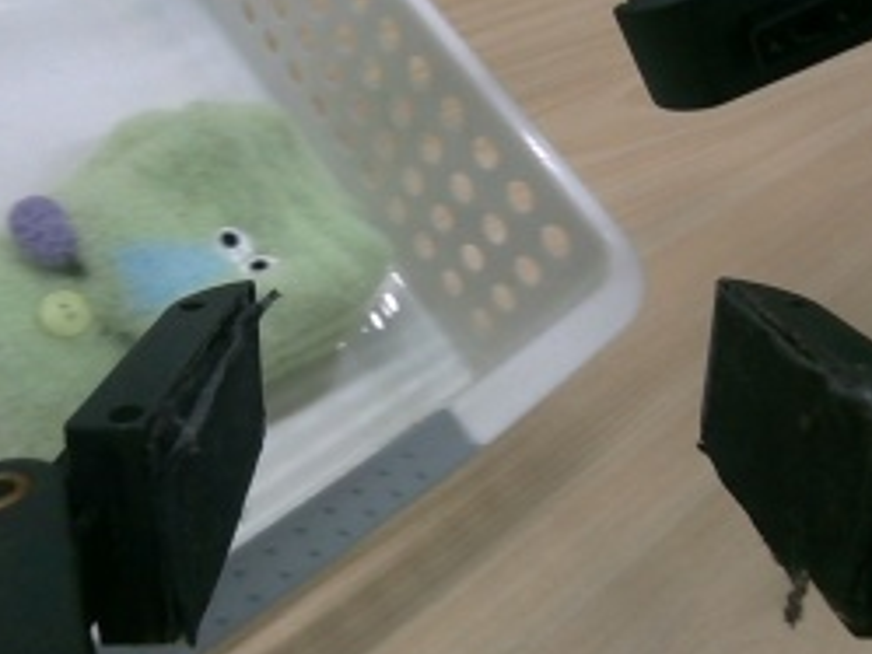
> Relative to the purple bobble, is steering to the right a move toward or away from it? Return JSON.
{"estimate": "away from"}
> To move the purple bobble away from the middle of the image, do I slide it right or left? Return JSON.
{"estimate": "left"}
